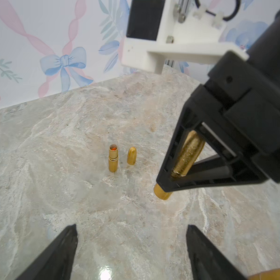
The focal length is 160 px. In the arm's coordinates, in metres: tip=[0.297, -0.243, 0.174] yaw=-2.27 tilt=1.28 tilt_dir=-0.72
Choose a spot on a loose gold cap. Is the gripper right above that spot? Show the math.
Loose gold cap: pixel (131, 156)
Going straight down, the gripper lands at: (122, 278)
Error right in the image ≈ 0.011 m
Error up in the image ≈ 0.184 m
Image right, in the arm's axes = (cos(yaw), sin(yaw)) = (cos(-2.27), sin(-2.27)) = (-0.644, -0.765)
Image up, in the arm's axes = (-sin(yaw), cos(yaw)) = (0.765, -0.644)
Move = error right × image right + error up × image up = 0.011 × (-0.644, -0.765) + 0.184 × (0.765, -0.644) = (0.134, -0.127) m
Goal = tip + move = (0.297, -0.243) + (0.134, -0.127) = (0.431, -0.370) m
Length of the move = √(0.134² + (-0.127)²) = 0.185 m
Lined up (within 0.02 m)? 0.185 ≥ 0.02, so no
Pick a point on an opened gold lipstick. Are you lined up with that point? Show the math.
Opened gold lipstick: pixel (113, 157)
Going straight down, the gripper lands at: (122, 278)
Error right in the image ≈ -0.024 m
Error up in the image ≈ 0.161 m
Image right, in the arm's axes = (cos(yaw), sin(yaw)) = (cos(-2.27), sin(-2.27)) = (-0.644, -0.765)
Image up, in the arm's axes = (-sin(yaw), cos(yaw)) = (0.765, -0.644)
Move = error right × image right + error up × image up = -0.024 × (-0.644, -0.765) + 0.161 × (0.765, -0.644) = (0.139, -0.085) m
Goal = tip + move = (0.297, -0.243) + (0.139, -0.085) = (0.436, -0.328) m
Length of the move = √(0.139² + (-0.085)²) = 0.163 m
Lined up (within 0.02 m)? 0.163 ≥ 0.02, so no
